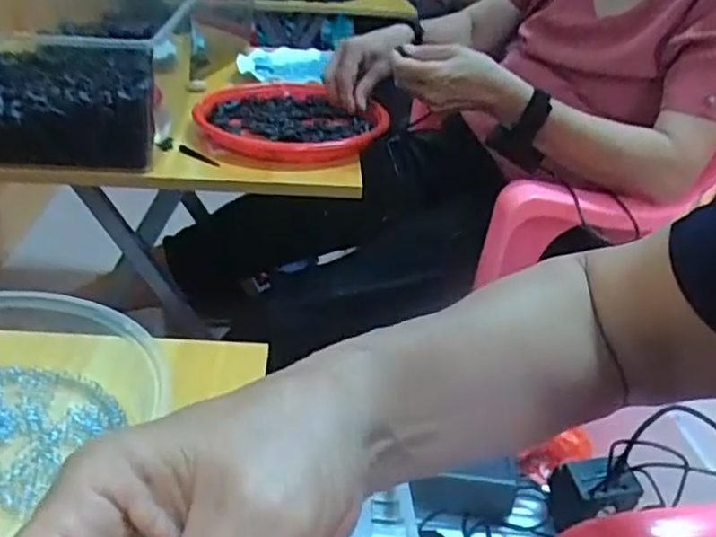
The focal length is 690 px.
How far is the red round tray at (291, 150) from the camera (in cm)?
89.9
